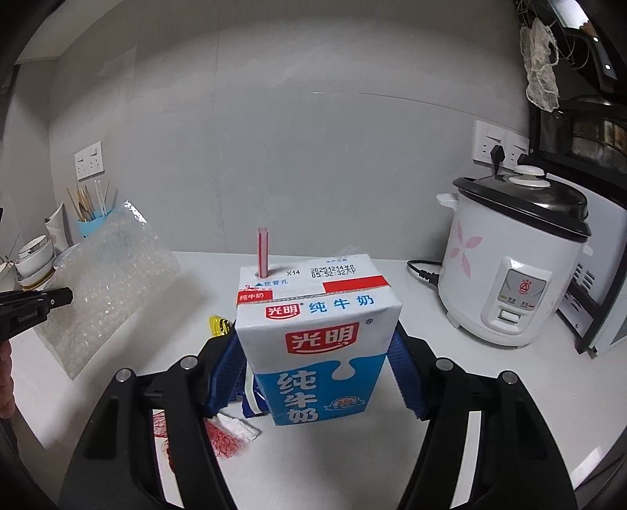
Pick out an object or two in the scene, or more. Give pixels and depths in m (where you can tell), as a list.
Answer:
- red-striped straw [263,251]
- white rice cooker [513,271]: 0.209 m

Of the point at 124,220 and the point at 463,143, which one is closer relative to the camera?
the point at 124,220

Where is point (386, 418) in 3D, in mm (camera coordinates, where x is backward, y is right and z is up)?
(-205, 71, -170)

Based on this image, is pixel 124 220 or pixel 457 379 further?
pixel 124 220

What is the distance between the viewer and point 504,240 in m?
0.215

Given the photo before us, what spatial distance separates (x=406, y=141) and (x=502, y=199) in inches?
9.40

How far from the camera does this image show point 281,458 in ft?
0.543

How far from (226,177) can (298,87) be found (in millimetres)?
224

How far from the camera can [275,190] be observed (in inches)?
17.68

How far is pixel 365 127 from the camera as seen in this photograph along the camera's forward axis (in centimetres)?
38.5

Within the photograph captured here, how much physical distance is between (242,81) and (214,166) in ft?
0.589

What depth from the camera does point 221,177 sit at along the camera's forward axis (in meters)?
0.440

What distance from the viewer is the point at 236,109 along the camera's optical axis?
1.232ft

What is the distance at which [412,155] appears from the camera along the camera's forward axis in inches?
15.77

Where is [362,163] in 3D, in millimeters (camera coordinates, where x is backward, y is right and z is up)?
(-416, 78, 170)

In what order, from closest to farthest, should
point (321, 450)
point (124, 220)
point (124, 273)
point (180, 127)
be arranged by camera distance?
point (321, 450)
point (124, 273)
point (124, 220)
point (180, 127)

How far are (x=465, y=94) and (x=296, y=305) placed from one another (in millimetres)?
504

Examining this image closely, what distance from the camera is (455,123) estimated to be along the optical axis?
361mm
